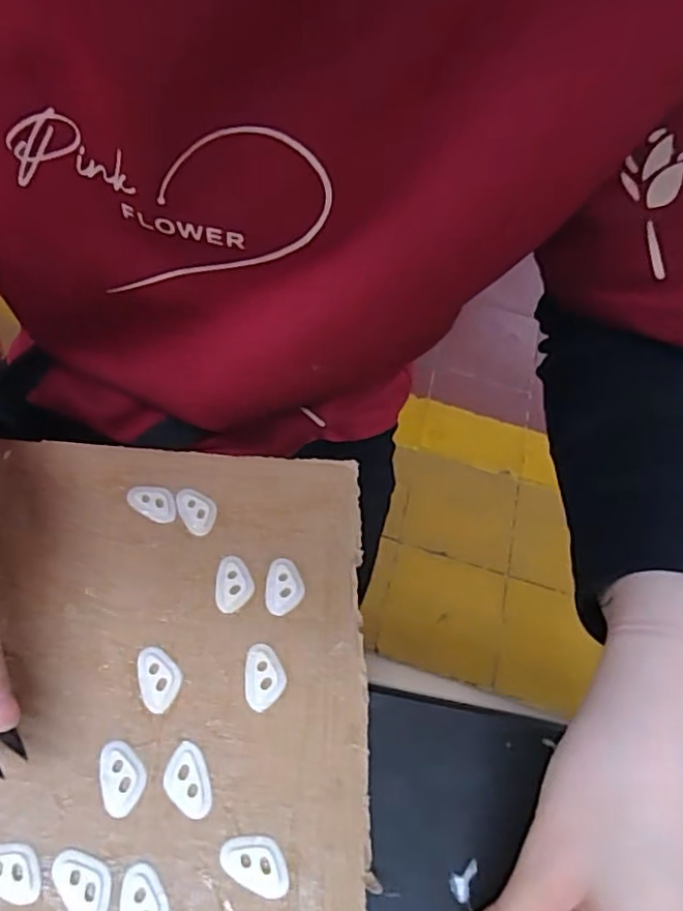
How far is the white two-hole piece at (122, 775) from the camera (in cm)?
24.3
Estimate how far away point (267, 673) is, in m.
0.26
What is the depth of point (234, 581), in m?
0.28
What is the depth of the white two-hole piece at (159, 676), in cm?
26.3
